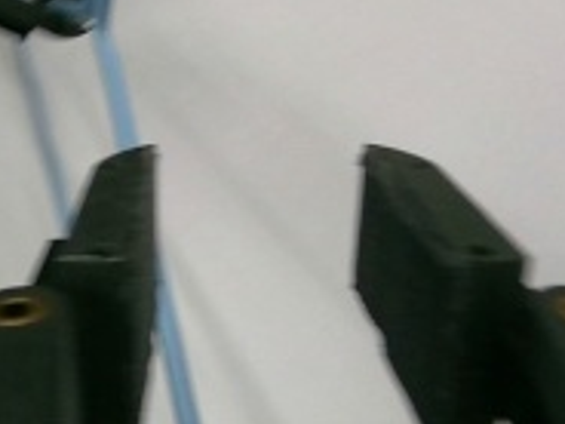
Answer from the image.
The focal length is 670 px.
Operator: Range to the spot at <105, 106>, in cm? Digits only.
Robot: 34.0
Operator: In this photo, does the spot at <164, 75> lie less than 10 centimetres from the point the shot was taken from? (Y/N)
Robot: N
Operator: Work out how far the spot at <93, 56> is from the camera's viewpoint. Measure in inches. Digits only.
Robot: 14.2
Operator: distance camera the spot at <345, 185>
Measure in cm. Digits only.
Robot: 30.8
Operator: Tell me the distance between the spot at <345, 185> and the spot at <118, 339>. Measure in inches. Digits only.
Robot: 9.4
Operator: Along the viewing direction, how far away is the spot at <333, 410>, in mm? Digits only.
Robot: 253
